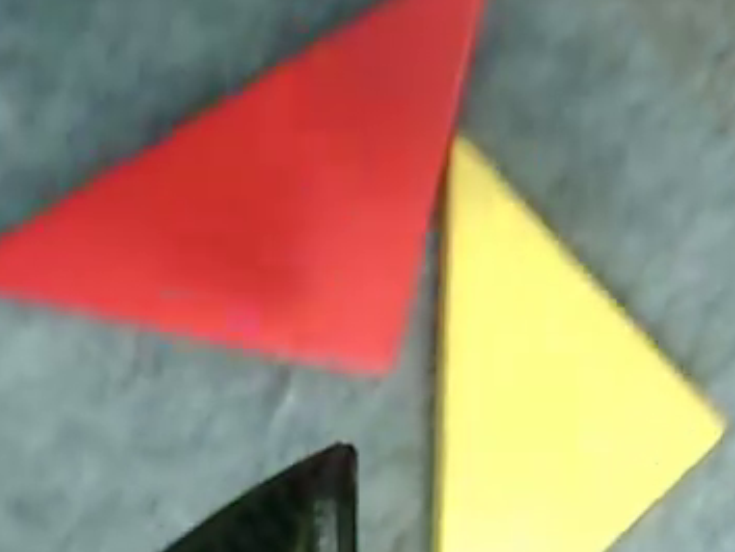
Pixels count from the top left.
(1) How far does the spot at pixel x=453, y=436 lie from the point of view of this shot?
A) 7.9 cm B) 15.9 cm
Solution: B
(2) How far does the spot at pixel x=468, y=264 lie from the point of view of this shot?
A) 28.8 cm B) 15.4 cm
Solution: B
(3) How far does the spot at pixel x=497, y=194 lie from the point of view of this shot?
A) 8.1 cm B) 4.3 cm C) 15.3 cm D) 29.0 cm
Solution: C
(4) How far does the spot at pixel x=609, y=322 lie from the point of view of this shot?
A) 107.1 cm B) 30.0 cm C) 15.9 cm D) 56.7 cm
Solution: C
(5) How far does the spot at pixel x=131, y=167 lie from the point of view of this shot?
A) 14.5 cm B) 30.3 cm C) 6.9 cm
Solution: A
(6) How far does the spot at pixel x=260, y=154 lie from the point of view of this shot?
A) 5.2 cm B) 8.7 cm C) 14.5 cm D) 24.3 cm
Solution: C
